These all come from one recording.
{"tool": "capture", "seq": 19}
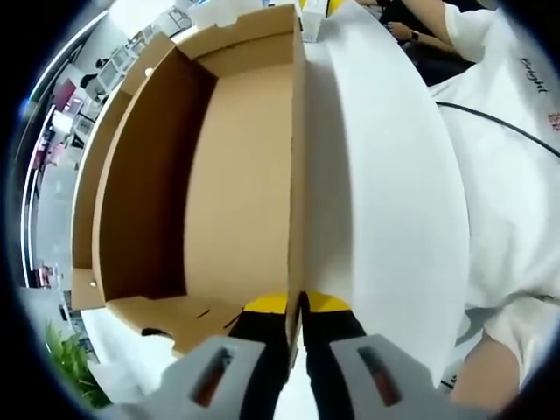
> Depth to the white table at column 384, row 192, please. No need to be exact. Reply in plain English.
Estimated at 6 inches.
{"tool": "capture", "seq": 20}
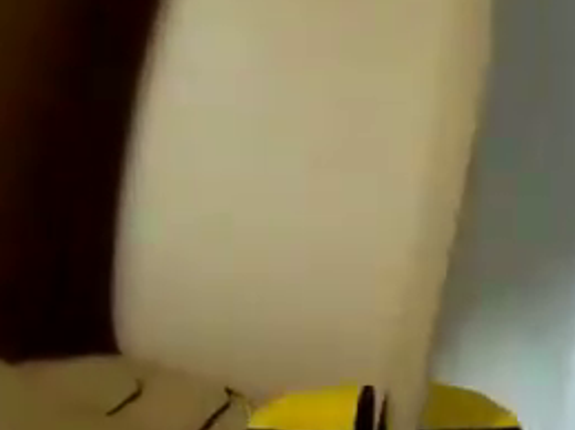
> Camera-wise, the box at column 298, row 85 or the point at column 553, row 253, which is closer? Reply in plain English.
Going with the point at column 553, row 253.
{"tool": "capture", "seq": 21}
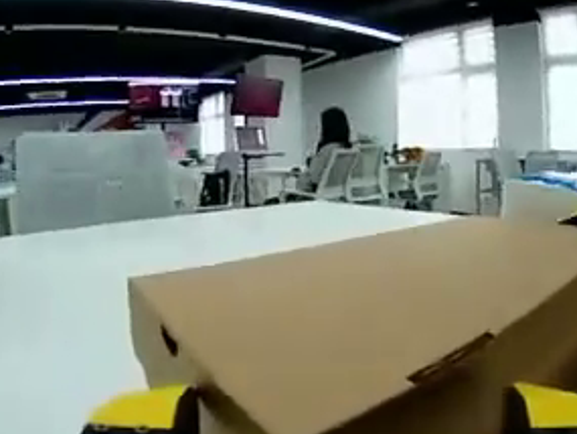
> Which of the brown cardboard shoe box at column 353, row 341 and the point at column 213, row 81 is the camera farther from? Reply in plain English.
Farther: the point at column 213, row 81
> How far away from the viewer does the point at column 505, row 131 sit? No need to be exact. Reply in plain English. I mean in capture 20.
That's 5 inches.
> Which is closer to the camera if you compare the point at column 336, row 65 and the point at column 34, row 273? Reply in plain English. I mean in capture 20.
The point at column 336, row 65 is nearer.
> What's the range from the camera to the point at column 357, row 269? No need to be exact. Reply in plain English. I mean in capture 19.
5 inches.
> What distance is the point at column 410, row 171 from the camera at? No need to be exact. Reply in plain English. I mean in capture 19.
Its depth is about 6 inches.
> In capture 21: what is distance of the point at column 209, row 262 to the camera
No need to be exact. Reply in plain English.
The camera is 24 inches from the point at column 209, row 262.
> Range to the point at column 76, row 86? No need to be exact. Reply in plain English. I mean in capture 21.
210 inches.
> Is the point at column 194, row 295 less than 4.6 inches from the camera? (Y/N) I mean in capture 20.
N
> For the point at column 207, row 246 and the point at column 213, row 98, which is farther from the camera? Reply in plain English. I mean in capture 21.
The point at column 213, row 98 lies farther out.
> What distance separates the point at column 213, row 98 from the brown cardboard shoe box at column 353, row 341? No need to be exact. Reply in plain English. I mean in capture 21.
My estimate is 221 inches.
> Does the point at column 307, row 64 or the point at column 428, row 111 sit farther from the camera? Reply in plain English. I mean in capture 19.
The point at column 307, row 64.
